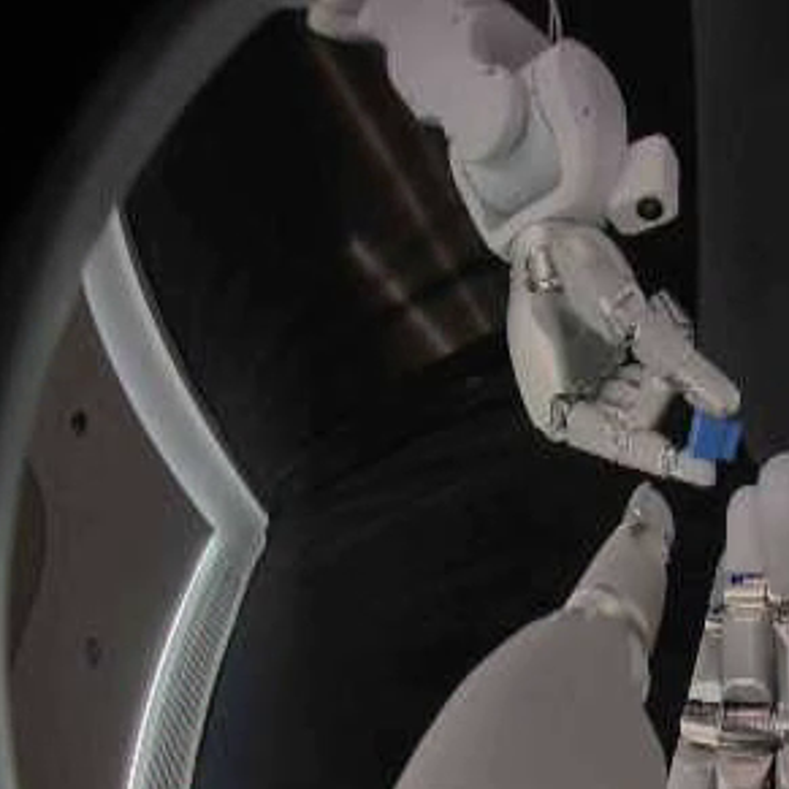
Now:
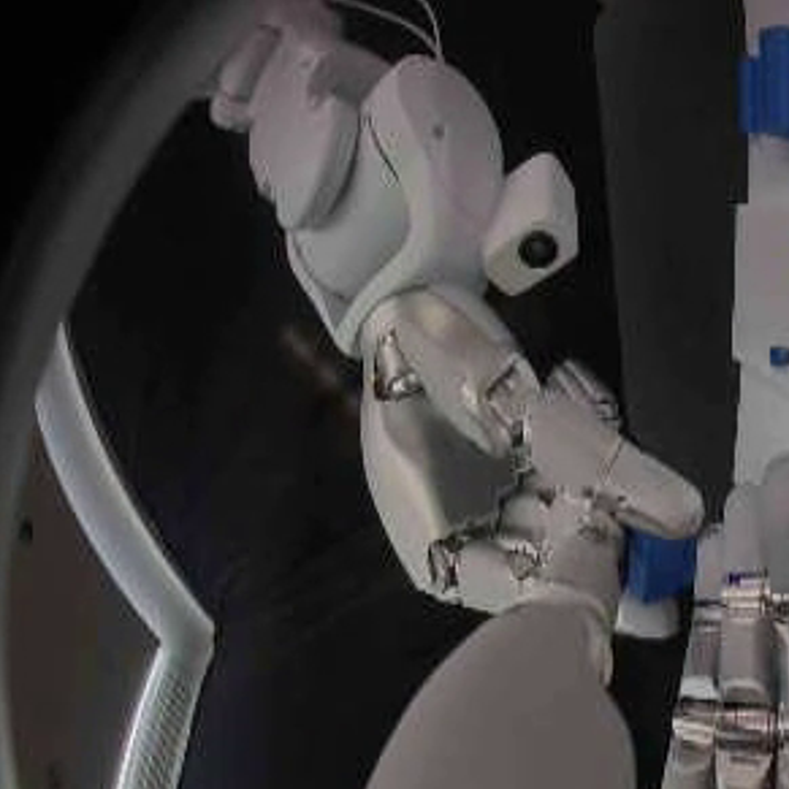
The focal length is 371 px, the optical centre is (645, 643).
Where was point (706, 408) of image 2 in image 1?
[783, 351]
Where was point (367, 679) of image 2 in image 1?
[421, 576]
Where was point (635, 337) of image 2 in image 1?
[717, 274]
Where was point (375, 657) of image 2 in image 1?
[431, 556]
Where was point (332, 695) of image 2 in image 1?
[385, 588]
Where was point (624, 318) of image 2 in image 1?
[707, 254]
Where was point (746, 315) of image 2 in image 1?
out of view
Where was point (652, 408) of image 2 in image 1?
[727, 345]
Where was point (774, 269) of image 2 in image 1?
out of view
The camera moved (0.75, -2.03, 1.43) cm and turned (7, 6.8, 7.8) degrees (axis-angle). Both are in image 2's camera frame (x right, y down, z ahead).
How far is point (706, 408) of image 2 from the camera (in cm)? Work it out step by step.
In image 1: (783, 351)
Lens distortion: too large to triangulate
Depth by eye ≈ 36.9 cm
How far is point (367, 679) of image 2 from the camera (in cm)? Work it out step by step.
In image 1: (421, 576)
Lens distortion: too large to triangulate
Depth by eye ≈ 67.2 cm
